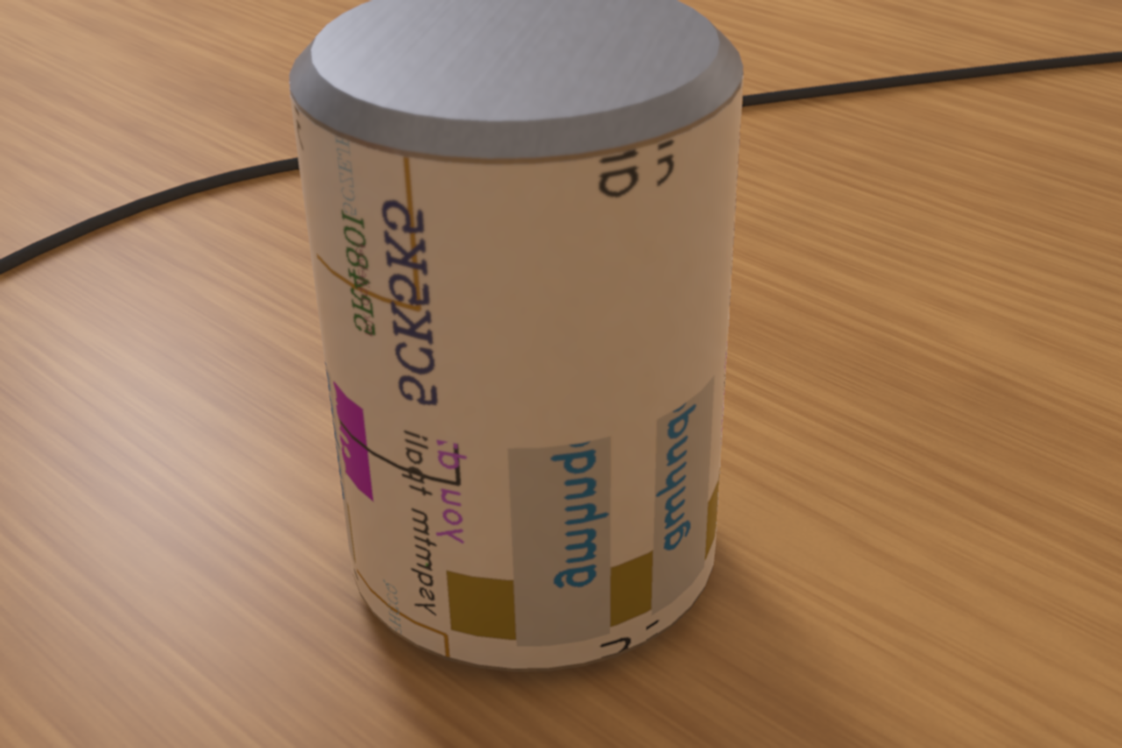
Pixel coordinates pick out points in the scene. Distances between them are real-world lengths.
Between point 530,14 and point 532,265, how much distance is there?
0.053m

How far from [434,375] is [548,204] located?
3.6 cm

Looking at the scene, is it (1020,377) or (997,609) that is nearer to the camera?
(997,609)

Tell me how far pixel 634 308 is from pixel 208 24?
0.396 meters

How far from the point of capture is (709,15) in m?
0.560

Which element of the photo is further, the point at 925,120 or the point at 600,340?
the point at 925,120

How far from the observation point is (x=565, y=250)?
0.208 metres

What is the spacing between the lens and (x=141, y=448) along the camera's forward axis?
12.67 inches

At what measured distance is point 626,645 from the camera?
258mm

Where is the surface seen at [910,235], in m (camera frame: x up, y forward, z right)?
(0.040, 0.402, 0.100)

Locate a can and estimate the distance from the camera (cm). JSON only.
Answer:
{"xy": [523, 313], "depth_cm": 21.3}

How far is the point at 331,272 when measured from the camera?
0.746 ft

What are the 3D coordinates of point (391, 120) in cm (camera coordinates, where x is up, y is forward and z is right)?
(3.7, 20.4, -2.5)

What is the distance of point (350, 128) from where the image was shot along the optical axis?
20.7cm

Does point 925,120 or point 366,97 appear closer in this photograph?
point 366,97

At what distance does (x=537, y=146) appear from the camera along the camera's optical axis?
7.86 inches

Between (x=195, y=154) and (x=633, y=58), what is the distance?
0.271 m

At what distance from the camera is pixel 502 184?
7.93 inches
